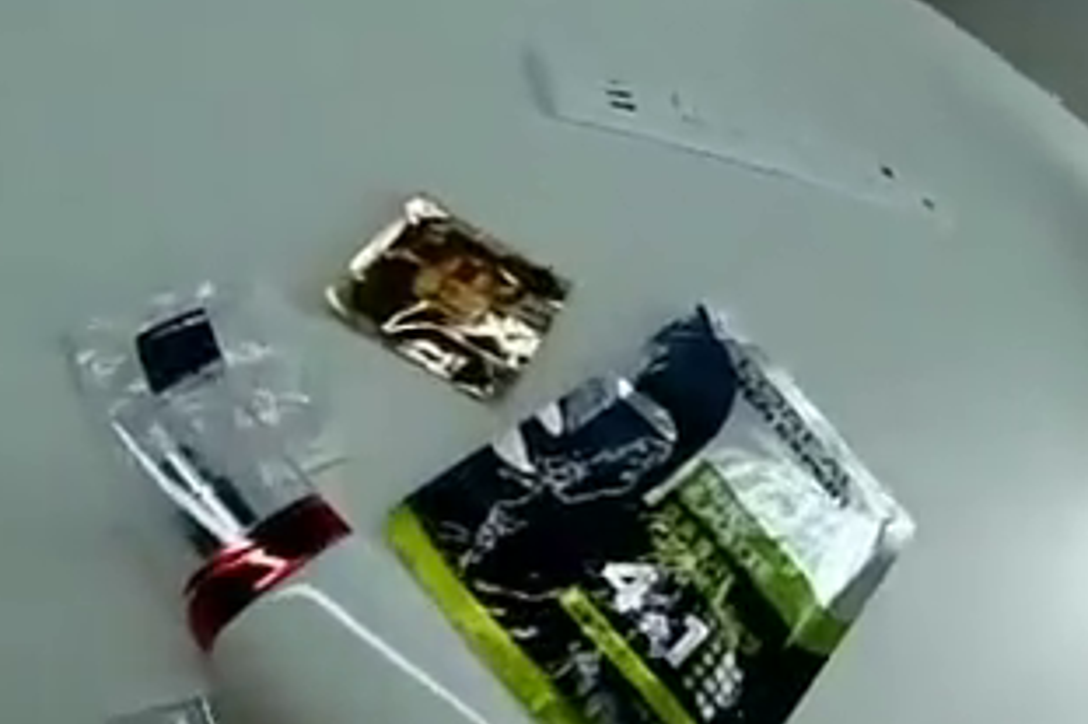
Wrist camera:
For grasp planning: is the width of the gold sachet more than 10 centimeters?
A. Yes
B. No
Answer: B
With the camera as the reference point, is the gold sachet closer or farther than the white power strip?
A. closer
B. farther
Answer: A
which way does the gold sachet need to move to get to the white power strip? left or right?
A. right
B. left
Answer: A
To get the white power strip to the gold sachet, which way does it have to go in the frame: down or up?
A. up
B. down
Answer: B
